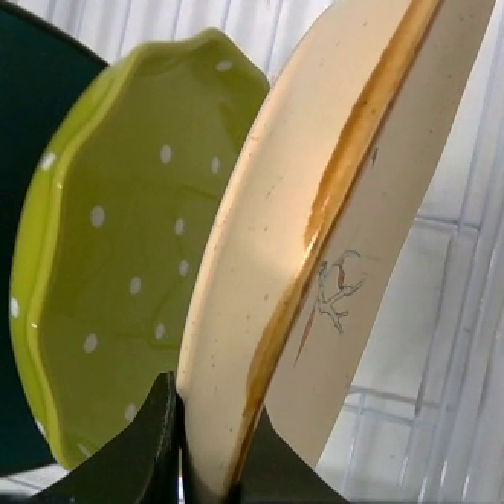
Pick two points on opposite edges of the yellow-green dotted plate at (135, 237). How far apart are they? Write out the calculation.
Physical size: about 14.8 cm
Edge pixels: (47, 442), (180, 42)
Size in pixels = sqrt((180 - 47)^2 + (442 - 42)^2) = 422 px
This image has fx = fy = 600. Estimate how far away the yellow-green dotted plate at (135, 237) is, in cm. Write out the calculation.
Depth = focal length * physical size / size in pixels = 600 * 14.8 / 422 = 21.0 cm
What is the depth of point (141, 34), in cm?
37.6
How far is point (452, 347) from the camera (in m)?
0.34
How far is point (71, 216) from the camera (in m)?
0.19
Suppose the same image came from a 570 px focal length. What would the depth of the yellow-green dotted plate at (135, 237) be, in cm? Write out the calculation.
Depth = focal length * physical size / size in pixels = 570 * 14.8 / 422 = 20.0 cm
